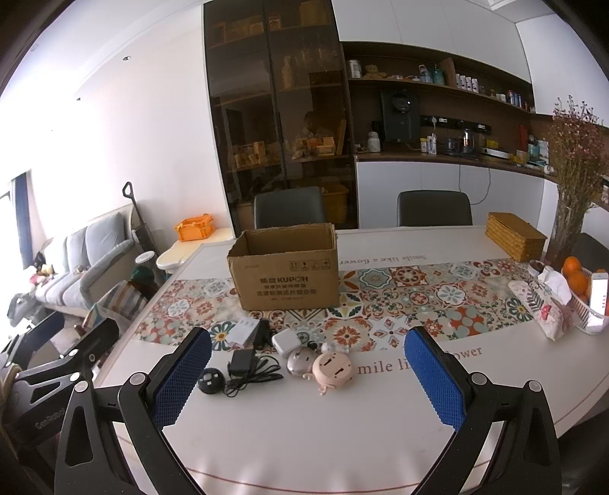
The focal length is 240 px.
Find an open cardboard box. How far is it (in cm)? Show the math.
Location: (286, 276)
Edge pixels: (230, 273), (338, 264)
Apparent size = sqrt((338 - 230)**2 + (273 - 264)**2) = 108 px
Physical size ~ 23.1 cm
Depth = focal length * physical size / apparent size = 240 * 23.1 / 108 = 51.3 cm
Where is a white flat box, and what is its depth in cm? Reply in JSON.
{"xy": [244, 330], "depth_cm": 47.2}
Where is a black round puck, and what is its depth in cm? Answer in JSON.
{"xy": [210, 381], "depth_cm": 34.9}
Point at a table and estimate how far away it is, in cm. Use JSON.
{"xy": [305, 438], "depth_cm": 27.5}
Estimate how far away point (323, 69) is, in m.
1.03
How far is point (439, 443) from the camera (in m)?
0.22
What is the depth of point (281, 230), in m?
0.59
